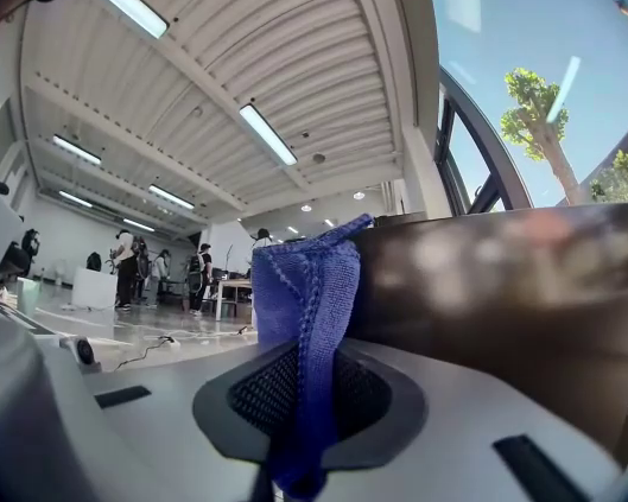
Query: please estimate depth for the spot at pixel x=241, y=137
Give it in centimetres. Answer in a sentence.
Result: From the look of it, the spot at pixel x=241, y=137 is 257 centimeters from the camera.
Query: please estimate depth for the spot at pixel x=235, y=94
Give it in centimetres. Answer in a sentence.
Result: From the look of it, the spot at pixel x=235, y=94 is 184 centimeters from the camera.
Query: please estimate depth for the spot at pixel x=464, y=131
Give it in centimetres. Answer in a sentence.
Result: From the look of it, the spot at pixel x=464, y=131 is 107 centimeters from the camera.
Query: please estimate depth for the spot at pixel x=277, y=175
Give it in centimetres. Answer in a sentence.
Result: From the look of it, the spot at pixel x=277, y=175 is 358 centimeters from the camera.
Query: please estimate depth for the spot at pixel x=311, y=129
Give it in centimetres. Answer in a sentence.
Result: From the look of it, the spot at pixel x=311, y=129 is 252 centimeters from the camera.
